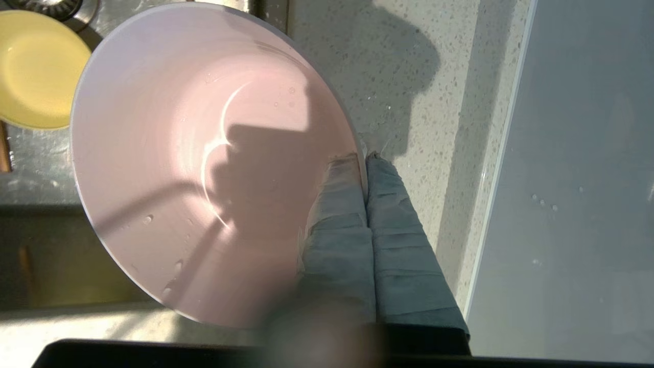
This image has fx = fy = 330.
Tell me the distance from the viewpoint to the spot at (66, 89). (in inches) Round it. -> Approximately 14 inches.
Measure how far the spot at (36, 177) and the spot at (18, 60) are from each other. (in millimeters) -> Approximately 136 millimeters.
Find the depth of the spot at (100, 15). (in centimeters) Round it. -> Approximately 38 centimeters.
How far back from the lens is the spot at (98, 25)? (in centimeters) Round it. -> Approximately 38 centimeters.
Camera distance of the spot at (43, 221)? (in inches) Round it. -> Approximately 16 inches.
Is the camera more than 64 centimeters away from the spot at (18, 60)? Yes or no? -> No.
